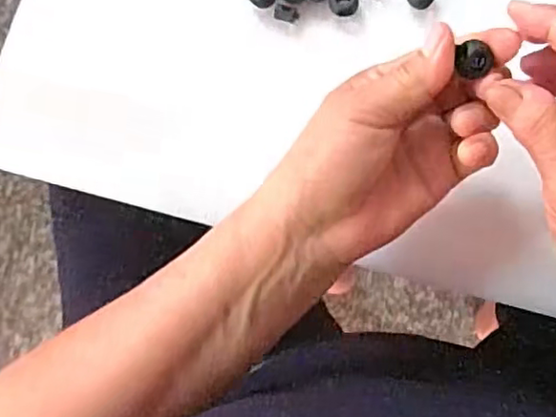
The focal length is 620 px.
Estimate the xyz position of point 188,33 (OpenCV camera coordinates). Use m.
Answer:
(-0.052, -0.109, 0.395)

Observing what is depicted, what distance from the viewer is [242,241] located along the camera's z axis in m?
0.291

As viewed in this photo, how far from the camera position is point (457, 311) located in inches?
33.18

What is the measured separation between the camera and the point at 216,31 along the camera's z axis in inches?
15.47

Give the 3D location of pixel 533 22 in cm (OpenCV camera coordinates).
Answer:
(11.1, -8.1, 24.9)

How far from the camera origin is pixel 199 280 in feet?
0.964

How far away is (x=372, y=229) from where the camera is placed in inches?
11.22

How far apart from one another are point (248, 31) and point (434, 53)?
0.158 m

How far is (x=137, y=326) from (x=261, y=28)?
0.193 m

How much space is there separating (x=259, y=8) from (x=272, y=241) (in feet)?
0.562

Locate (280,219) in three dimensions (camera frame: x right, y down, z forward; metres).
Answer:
(0.003, 0.005, 0.284)

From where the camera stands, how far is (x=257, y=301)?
0.294 meters

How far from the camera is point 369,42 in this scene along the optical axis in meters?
0.376

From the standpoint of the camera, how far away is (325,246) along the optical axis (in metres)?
0.286

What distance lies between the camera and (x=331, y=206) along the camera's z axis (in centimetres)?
27.8
